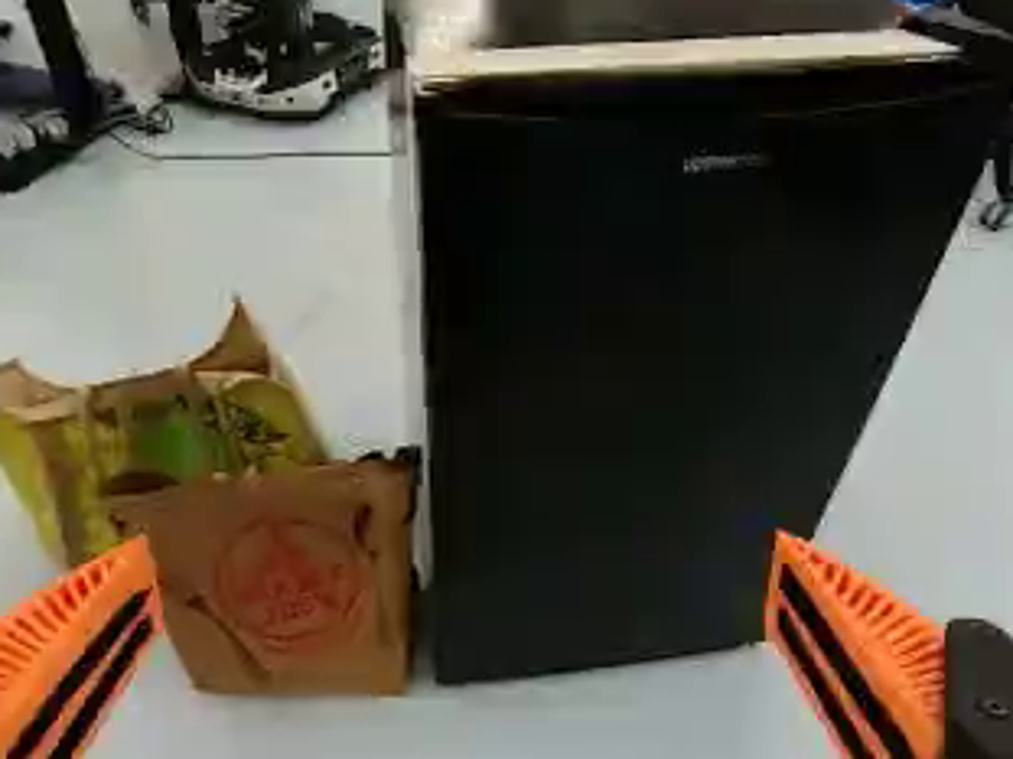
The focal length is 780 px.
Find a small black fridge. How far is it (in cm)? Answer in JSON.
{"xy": [672, 337], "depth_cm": 67.5}
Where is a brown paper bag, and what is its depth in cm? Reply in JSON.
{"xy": [278, 581], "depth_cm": 94.0}
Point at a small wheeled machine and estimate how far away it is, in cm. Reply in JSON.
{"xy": [278, 47], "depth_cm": 245.3}
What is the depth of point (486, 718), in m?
0.98
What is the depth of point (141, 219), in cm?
194.5
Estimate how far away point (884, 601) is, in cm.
15.1
